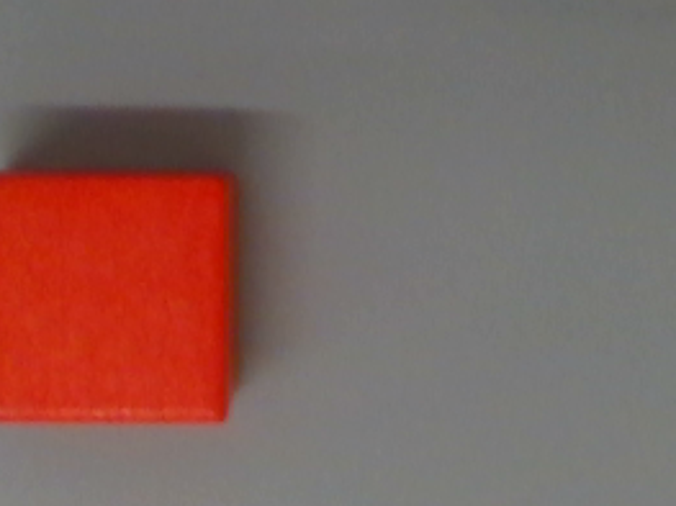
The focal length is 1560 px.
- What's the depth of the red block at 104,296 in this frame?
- The camera sees the red block at 104,296 at a depth of 28.4 cm.
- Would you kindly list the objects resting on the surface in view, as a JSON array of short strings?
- ["red block"]
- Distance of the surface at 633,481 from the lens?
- Looking through the camera, the surface at 633,481 is about 30.5 cm away.
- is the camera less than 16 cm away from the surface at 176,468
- Nope
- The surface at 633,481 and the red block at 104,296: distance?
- The 3D distance between the surface at 633,481 and the red block at 104,296 comes to 10.7 cm.
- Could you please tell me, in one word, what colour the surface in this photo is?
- Grey
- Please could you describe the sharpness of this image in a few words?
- Slightly soft and grainy
